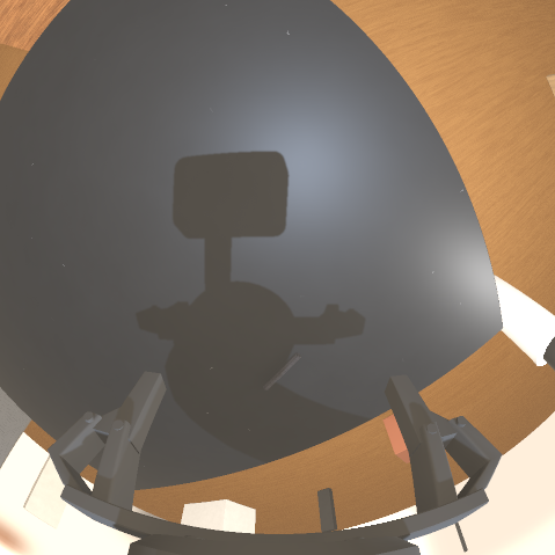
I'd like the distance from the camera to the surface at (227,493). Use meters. around 1.829m
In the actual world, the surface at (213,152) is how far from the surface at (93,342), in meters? around 0.255m
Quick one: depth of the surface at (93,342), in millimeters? around 246mm
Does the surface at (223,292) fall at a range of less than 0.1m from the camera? no
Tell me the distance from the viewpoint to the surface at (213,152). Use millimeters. around 176mm
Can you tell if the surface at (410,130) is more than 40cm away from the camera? no
